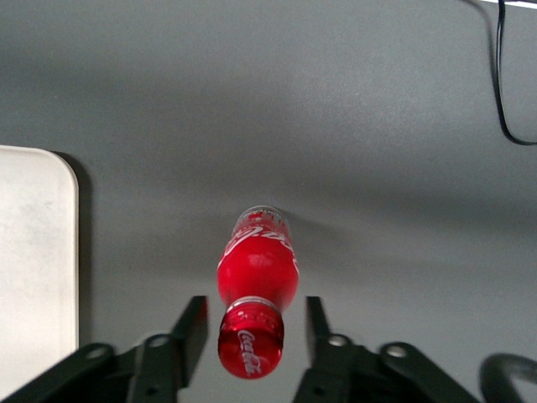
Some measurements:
[INFO] estimated width of the red cap: 1.0in
[INFO] depth to the red cap: 5.0in
